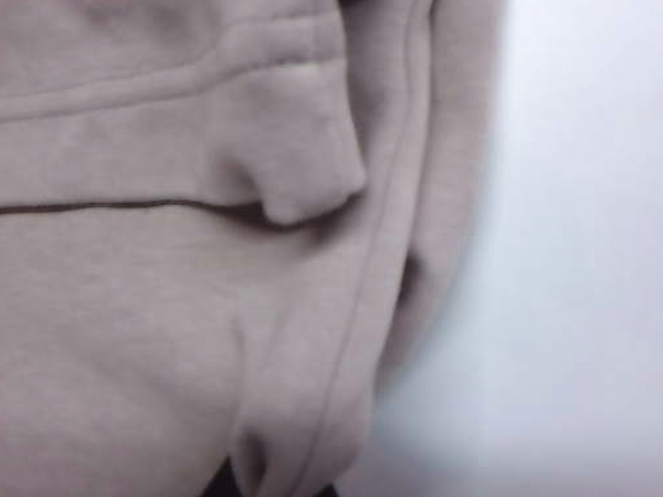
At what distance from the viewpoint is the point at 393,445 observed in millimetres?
109

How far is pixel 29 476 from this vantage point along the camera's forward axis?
0.140m

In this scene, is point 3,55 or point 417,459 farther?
point 3,55

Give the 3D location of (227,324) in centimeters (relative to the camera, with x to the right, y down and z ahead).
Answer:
(-2.2, 1.6, 12.4)

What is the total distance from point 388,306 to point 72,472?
0.277 ft

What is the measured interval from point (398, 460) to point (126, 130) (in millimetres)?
91

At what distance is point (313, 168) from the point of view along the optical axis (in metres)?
0.111

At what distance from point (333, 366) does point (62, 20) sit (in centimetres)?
10.2

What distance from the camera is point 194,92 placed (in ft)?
0.412

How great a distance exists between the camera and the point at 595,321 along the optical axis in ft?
0.317

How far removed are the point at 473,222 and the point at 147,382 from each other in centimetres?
7.7

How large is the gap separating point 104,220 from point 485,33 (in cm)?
9.2

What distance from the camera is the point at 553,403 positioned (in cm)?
9.9

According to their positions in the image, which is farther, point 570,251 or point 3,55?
point 3,55

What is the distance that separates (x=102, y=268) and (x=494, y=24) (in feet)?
0.321

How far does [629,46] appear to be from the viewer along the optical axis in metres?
0.095

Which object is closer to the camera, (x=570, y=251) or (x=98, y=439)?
(x=570, y=251)

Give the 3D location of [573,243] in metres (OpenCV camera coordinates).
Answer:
(0.040, -0.001, 0.098)

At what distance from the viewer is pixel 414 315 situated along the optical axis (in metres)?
0.109

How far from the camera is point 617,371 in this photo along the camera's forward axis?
9.6 centimetres

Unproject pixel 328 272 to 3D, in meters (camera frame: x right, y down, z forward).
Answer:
(-0.001, 0.004, 0.112)
